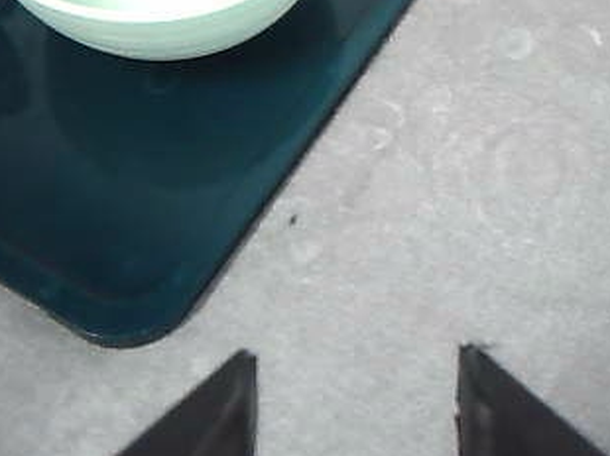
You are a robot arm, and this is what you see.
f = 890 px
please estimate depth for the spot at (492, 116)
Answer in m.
Somewhere near 0.333 m.
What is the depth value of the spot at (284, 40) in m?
The depth is 0.347 m.
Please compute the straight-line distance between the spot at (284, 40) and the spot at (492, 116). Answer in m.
Close to 0.087 m.
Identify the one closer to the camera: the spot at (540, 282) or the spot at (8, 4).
Looks like the spot at (540, 282).
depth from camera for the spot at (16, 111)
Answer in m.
Close to 0.335 m.
